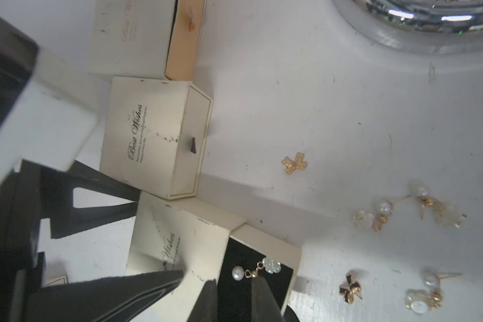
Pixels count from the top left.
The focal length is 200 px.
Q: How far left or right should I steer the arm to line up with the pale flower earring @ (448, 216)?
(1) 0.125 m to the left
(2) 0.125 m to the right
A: 2
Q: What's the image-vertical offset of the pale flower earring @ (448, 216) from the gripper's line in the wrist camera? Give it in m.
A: 0.016 m up
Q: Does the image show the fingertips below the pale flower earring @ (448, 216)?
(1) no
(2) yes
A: 2
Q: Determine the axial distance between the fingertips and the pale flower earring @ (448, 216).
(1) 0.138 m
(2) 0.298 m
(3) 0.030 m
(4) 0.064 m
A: 3
